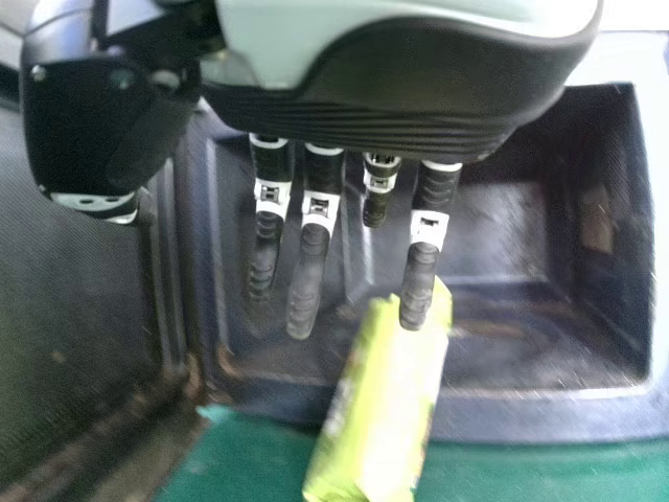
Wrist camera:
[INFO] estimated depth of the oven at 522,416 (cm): 21.1
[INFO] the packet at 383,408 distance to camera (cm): 19.7
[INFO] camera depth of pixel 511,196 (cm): 50.8
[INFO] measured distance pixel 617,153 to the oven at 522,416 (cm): 20.0
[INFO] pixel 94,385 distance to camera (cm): 17.0
